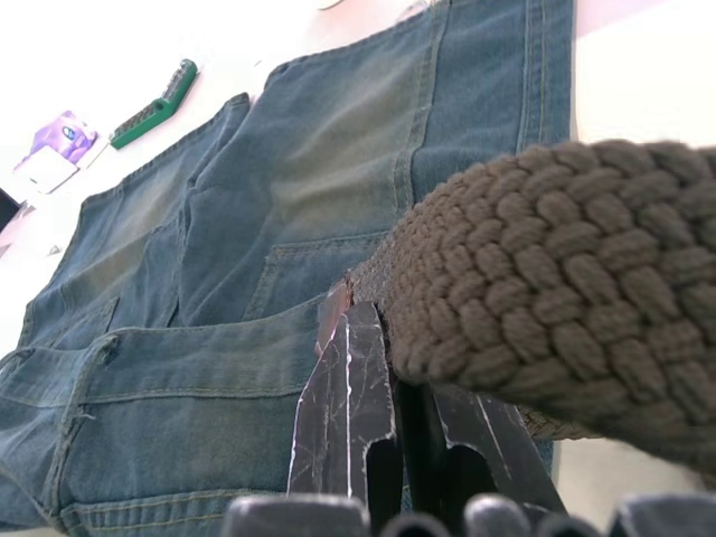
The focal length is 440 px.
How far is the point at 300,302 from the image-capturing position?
9.09 inches

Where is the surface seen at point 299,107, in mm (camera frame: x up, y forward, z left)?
(128, 356, 48)

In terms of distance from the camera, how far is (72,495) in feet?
0.69

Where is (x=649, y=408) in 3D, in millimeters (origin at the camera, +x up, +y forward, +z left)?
(-15, 45, -30)

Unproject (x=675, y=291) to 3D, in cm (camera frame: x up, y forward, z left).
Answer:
(-0.3, 4.6, -3.3)

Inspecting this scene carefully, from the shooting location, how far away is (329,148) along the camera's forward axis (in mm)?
302

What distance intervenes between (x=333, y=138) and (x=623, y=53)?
0.17 m

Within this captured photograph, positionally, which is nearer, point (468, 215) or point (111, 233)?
point (468, 215)

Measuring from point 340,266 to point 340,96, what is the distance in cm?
17.0

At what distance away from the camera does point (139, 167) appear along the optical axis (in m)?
0.56

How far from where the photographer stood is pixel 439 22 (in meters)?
0.31

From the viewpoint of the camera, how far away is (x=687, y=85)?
0.600 feet

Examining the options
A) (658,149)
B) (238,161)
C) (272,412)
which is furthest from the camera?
(238,161)

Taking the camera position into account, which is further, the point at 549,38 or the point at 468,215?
the point at 549,38

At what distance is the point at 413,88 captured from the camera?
286 millimetres

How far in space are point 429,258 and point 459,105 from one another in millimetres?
213

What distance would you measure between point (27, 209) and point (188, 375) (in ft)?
2.66

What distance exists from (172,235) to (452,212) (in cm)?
32.4

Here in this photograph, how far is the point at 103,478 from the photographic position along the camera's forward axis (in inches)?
8.21

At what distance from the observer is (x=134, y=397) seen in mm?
221

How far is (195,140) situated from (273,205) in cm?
23.8

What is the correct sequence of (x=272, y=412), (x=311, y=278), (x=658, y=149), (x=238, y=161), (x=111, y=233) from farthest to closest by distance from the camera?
(x=111, y=233)
(x=238, y=161)
(x=311, y=278)
(x=272, y=412)
(x=658, y=149)

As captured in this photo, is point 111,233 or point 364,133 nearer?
point 364,133
